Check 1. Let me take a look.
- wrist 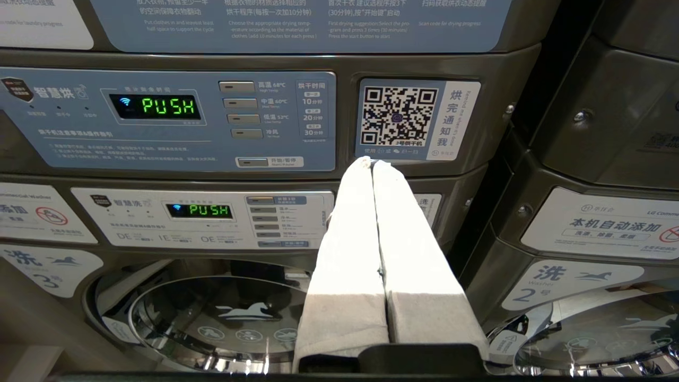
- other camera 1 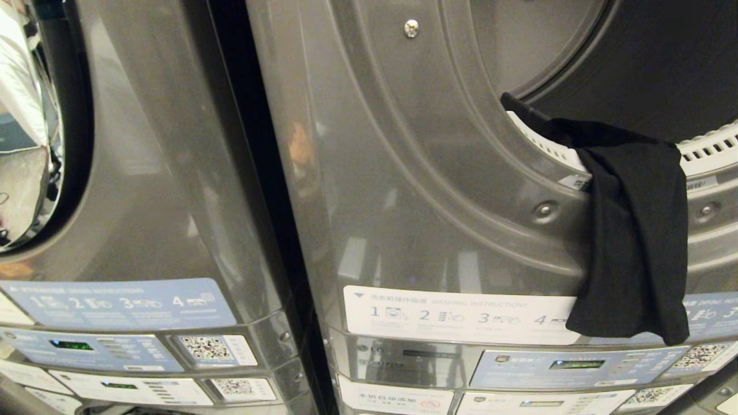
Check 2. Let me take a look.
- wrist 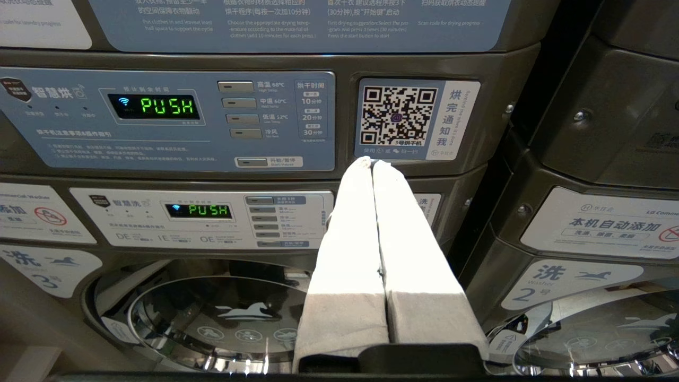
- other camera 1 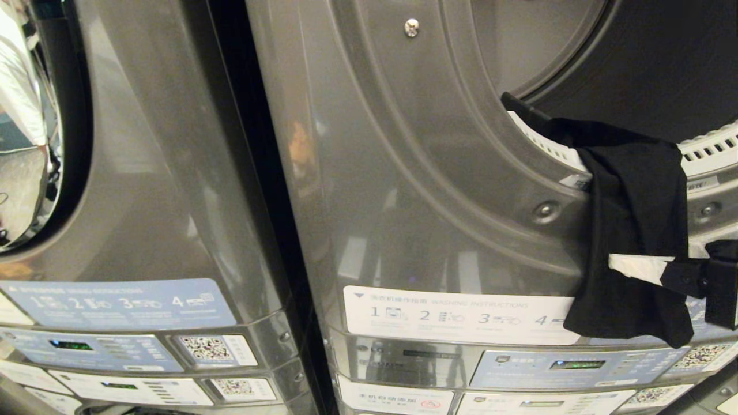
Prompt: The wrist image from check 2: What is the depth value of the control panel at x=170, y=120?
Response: 29.7 cm

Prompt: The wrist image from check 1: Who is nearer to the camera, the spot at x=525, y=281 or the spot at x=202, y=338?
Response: the spot at x=525, y=281

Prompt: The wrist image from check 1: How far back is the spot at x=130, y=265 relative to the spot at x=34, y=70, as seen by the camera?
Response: 21.1 cm

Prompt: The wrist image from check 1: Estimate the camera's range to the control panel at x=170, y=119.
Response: 29.8 cm

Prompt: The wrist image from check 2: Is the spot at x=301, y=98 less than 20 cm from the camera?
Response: no

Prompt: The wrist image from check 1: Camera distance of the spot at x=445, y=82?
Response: 28.5 cm

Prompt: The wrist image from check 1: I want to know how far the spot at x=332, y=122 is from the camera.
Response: 30.4 cm

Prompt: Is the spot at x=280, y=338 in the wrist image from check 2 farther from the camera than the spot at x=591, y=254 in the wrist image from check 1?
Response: yes

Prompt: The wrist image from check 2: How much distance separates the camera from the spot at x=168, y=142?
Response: 31.5 cm

